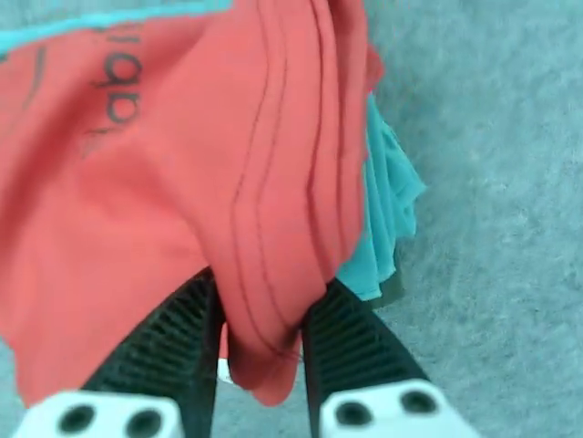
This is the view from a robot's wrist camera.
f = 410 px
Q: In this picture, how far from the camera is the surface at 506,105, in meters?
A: Approximately 0.217 m
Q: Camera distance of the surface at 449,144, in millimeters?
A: Approximately 217 mm
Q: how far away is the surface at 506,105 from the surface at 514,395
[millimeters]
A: Approximately 165 mm
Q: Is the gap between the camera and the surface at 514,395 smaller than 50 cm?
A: Yep
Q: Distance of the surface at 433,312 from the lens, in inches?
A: Approximately 9.0 in
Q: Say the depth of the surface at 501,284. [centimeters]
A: Approximately 23.0 cm
